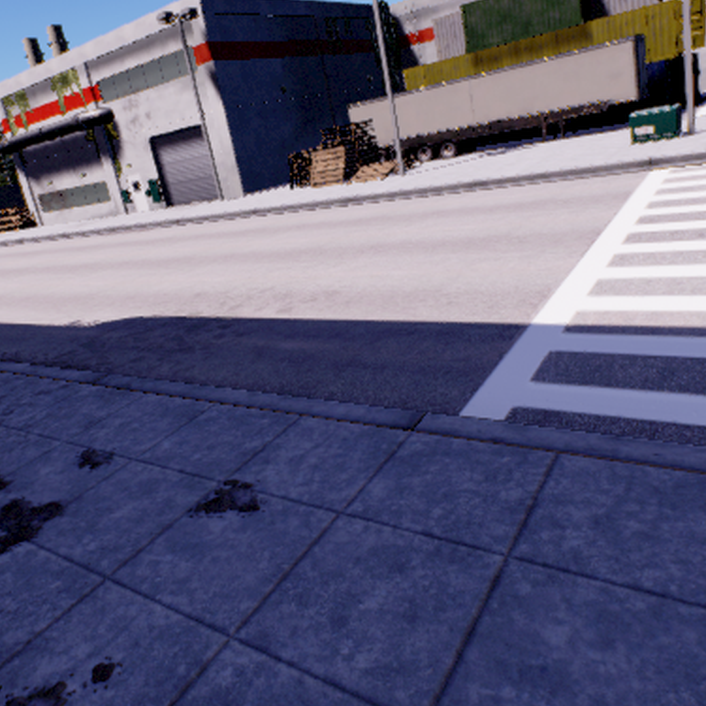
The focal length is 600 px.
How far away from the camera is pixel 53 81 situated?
37.9m

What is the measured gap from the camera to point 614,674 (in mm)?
3215

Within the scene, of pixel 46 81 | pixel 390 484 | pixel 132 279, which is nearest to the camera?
pixel 390 484

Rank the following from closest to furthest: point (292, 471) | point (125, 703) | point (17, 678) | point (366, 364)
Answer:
point (125, 703), point (17, 678), point (292, 471), point (366, 364)

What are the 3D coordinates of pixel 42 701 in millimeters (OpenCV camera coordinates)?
(-1798, 1982, 3494)

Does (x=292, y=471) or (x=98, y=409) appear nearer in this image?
(x=292, y=471)

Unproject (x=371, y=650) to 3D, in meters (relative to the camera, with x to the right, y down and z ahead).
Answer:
(0.08, 1.61, 3.52)

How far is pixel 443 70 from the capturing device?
119ft

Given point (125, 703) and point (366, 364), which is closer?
point (125, 703)

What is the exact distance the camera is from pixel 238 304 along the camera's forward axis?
12.0m

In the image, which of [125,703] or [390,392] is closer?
[125,703]

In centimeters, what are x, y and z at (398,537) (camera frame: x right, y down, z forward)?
(28, 124, 435)

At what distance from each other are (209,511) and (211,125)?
32.2m

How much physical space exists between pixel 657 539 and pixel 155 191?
37.9 metres

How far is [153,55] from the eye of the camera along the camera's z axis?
32906 millimetres

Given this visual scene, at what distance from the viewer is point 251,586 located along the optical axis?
13.5 feet

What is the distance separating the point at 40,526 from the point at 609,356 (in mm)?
6013

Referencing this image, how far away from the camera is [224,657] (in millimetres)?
3605

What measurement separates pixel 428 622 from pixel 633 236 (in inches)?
385

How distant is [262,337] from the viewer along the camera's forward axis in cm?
975

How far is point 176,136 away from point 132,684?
36.2m

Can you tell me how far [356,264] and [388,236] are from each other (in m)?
2.70

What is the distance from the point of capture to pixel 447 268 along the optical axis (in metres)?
11.7
